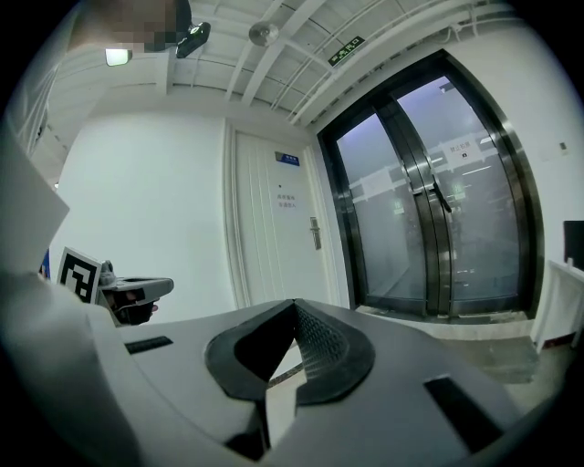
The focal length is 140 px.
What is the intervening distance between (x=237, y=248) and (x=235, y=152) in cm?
80.5

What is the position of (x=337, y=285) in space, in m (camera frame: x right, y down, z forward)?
(0.462, 0.569, 1.378)

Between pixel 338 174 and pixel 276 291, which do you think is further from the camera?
pixel 338 174

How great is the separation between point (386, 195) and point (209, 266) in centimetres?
162.0

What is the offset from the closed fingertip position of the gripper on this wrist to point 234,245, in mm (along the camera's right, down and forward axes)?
(-395, 35, 782)

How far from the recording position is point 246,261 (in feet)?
3.140

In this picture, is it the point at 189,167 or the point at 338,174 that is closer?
the point at 189,167

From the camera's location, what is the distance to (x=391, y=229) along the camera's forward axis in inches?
46.37

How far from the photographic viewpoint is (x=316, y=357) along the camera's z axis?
7.2cm

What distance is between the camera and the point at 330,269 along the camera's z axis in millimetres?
1381

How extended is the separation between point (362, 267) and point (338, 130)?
68.88 inches

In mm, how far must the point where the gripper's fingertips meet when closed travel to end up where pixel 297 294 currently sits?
1156

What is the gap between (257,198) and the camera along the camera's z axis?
1.086m

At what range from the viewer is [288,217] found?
123.4 centimetres

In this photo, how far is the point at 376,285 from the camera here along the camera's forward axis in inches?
52.93

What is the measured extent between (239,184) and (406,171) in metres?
1.464

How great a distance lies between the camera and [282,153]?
130.7cm

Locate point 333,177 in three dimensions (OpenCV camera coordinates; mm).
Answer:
(491, -690, 1602)

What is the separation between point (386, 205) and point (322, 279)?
0.987 m

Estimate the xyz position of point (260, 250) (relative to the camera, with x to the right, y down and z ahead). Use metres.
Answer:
(-0.258, 0.135, 1.034)

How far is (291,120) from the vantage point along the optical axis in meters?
1.415

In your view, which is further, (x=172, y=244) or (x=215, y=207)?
(x=215, y=207)

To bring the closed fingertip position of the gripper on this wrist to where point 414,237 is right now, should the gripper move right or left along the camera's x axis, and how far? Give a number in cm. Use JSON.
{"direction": "right", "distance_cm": 109.0}

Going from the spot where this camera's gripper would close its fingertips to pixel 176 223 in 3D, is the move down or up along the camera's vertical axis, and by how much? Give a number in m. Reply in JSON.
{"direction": "up", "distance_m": 0.114}

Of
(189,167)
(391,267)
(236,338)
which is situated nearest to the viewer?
(236,338)

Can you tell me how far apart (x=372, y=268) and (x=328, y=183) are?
3.654 ft

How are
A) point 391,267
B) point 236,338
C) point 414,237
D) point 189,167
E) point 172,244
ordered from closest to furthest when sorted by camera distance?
point 236,338 → point 172,244 → point 189,167 → point 414,237 → point 391,267
